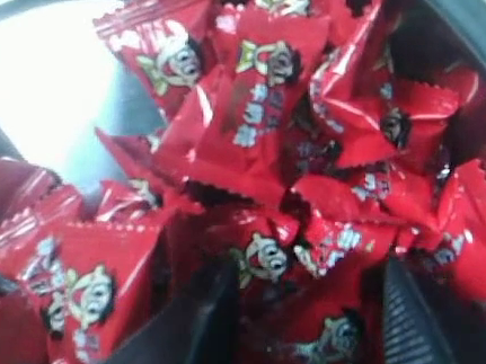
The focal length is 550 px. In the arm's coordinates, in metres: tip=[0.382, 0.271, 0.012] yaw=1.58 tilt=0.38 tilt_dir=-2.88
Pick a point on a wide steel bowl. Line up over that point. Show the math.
Wide steel bowl: pixel (35, 70)
Spot straight below the gripper: (314, 290)
Offset right in the picture ≈ -0.081 m
Offset up in the picture ≈ 0.053 m
Picture right, in the arm's axes = (cos(yaw), sin(yaw)) = (cos(1.58), sin(1.58)) = (-0.009, 1.000)
Picture up, in the arm's axes = (-sin(yaw), cos(yaw)) = (-1.000, -0.009)
Move = offset right × picture right + offset up × picture up = -0.081 × (-0.009, 1.000) + 0.053 × (-1.000, -0.009) = (-0.052, -0.081) m
Goal = tip + move = (0.382, 0.271) + (-0.052, -0.081) = (0.330, 0.190) m
Distance to move = √((-0.052)² + (-0.081)²) = 0.096 m
Lined up already (within 0.02 m)? 0.096 ≥ 0.02, so no
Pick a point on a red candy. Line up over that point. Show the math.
Red candy: pixel (157, 33)
Spot straight below the gripper: (314, 290)
Offset right in the picture ≈ -0.039 m
Offset up in the picture ≈ 0.058 m
Picture right, in the arm's axes = (cos(yaw), sin(yaw)) = (cos(1.58), sin(1.58)) = (-0.009, 1.000)
Picture up, in the arm's axes = (-sin(yaw), cos(yaw)) = (-1.000, -0.009)
Move = offset right × picture right + offset up × picture up = -0.039 × (-0.009, 1.000) + 0.058 × (-1.000, -0.009) = (-0.058, -0.040) m
Goal = tip + move = (0.382, 0.271) + (-0.058, -0.040) = (0.324, 0.231) m
Distance to move = √((-0.058)² + (-0.040)²) = 0.070 m
Lined up already (within 0.02 m)? 0.070 ≥ 0.02, so no
